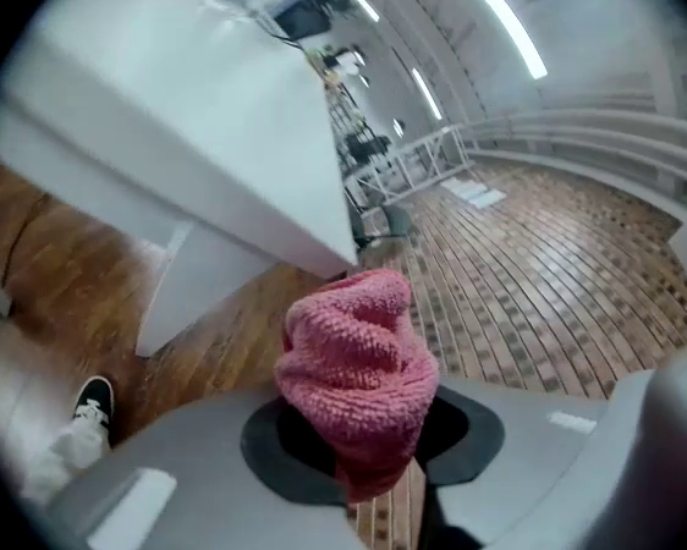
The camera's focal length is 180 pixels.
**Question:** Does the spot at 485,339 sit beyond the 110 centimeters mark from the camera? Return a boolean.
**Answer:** false

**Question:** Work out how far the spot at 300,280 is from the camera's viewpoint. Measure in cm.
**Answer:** approximately 123.7 centimeters

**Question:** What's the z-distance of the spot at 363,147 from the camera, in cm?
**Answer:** approximately 338.5 centimeters

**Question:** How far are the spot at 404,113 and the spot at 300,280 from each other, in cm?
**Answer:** approximately 590.7 centimeters

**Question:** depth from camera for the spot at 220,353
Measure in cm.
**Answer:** approximately 64.0 centimeters

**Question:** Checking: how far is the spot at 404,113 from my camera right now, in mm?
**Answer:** approximately 4161 millimeters

